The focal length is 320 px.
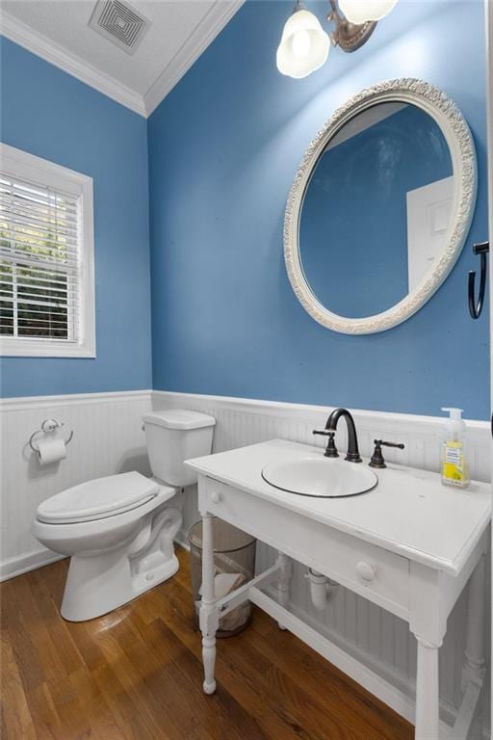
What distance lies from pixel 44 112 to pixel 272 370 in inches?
74.2

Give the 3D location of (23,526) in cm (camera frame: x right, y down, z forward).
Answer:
(-115, 81, 166)

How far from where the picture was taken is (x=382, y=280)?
3.37ft

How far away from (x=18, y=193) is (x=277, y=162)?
1.38m

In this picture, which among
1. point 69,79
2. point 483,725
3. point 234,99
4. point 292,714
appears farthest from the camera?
point 69,79

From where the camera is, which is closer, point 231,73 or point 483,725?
point 483,725

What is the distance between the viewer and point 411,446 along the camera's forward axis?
38.0 inches

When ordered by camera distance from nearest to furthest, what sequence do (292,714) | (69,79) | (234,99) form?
(292,714)
(234,99)
(69,79)

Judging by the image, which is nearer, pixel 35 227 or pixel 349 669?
pixel 349 669

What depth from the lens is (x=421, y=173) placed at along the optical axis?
0.94m

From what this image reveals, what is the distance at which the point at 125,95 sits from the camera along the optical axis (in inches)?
80.0

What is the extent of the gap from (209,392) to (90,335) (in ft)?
2.72

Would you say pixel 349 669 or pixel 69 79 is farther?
pixel 69 79

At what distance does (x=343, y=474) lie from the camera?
97cm

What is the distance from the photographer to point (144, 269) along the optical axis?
216 centimetres

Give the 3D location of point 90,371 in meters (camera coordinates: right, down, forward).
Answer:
(-0.93, 0.01, 1.92)

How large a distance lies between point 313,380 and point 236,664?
3.42 ft

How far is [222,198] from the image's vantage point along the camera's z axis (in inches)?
63.3

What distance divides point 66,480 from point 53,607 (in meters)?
0.60

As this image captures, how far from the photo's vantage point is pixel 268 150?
4.48 ft

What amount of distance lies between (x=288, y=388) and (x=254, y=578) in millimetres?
736

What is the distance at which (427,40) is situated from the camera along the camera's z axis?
91 centimetres

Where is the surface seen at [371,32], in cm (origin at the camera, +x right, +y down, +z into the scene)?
(39, -107, 102)
